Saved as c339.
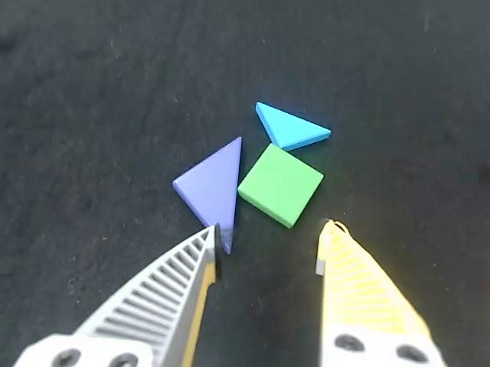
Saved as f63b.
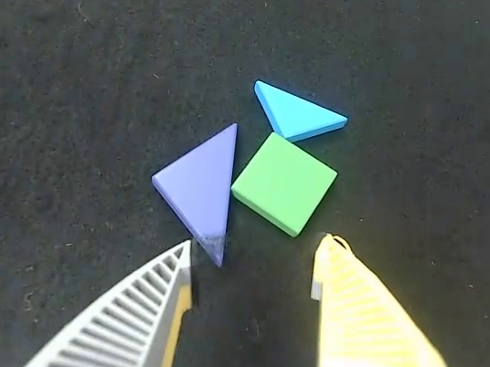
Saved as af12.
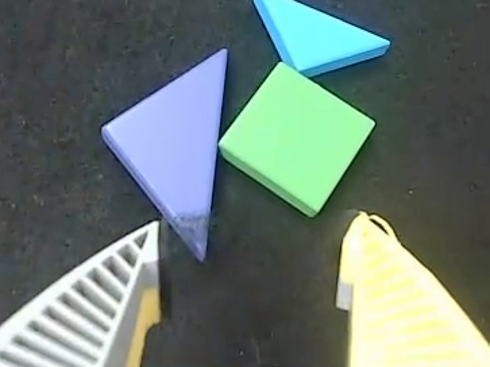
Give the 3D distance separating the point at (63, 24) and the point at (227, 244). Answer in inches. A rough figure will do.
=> About 3 inches.
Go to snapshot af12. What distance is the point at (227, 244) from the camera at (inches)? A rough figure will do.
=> About 7 inches.
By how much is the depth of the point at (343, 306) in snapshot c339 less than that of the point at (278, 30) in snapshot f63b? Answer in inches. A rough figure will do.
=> 5 inches.
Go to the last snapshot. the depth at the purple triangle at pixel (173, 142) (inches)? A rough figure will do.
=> About 7 inches.
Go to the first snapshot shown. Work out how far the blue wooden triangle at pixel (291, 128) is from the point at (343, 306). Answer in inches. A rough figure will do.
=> About 5 inches.
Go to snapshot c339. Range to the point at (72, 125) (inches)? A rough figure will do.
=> About 8 inches.
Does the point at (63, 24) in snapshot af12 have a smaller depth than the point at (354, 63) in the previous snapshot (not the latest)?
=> Yes.
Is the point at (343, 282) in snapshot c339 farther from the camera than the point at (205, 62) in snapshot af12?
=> No.
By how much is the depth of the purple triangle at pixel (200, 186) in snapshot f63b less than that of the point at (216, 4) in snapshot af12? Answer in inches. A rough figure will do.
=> 1 inch.
